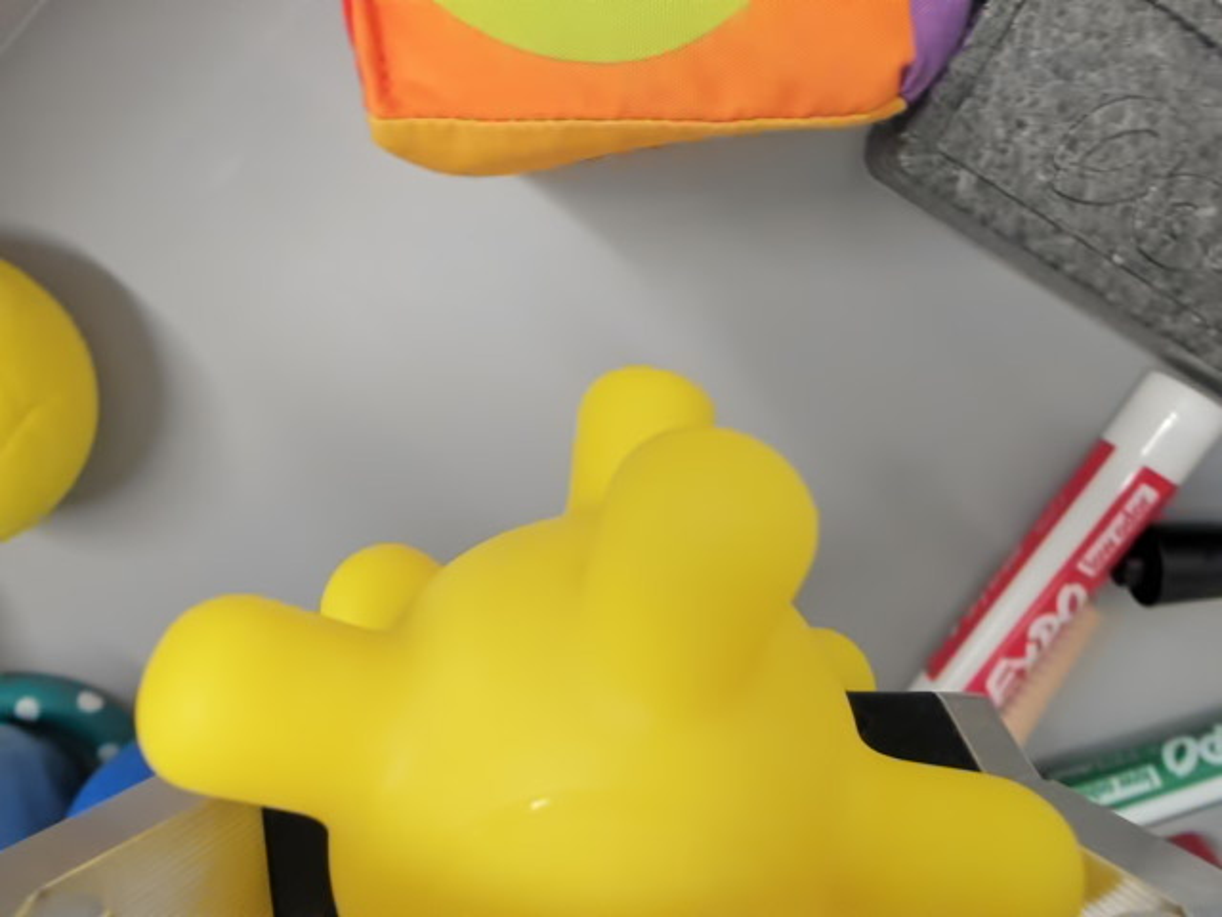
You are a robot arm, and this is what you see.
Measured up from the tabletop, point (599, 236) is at 0 mm.
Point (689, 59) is 71 mm above the tabletop.
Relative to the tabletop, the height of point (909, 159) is 25 mm.
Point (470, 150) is 67 mm above the tabletop.
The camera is 206 mm above the tabletop.
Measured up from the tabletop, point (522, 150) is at 64 mm.
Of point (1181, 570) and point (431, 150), point (431, 150) is higher.
